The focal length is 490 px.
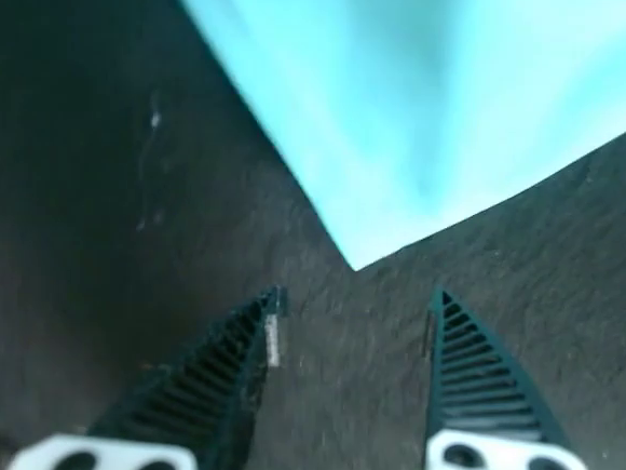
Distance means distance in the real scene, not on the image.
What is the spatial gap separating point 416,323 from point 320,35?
0.10 m

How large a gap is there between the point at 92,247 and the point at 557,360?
16.9 cm

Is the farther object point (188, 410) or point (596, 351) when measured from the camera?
point (596, 351)

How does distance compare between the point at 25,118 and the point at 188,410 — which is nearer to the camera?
the point at 188,410

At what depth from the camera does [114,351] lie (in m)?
0.19

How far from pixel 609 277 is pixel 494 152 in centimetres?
6.1

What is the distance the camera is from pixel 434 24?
0.13 m

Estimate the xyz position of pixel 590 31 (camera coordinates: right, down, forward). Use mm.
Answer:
(74, -54, 128)

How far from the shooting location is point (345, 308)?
17.1 cm

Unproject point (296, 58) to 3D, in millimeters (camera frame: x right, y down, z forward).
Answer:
(-5, -49, 136)

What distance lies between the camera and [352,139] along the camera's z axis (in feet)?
0.47

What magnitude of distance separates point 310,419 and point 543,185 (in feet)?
0.41

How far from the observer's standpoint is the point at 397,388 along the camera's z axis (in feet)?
0.61

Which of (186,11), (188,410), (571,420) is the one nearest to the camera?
(188,410)

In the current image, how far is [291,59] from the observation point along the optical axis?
0.446 feet

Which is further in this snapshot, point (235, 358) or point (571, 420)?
point (571, 420)

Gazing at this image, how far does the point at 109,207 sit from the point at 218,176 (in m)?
0.04

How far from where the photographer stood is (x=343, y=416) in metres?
0.19

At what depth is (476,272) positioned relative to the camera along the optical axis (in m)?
0.16

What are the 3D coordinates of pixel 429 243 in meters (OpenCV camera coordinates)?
(0.038, 0.003, 0.159)

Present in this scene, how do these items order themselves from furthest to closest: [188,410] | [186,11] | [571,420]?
[571,420]
[186,11]
[188,410]

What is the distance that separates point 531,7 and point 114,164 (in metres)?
0.13

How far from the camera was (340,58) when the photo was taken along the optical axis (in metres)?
0.14
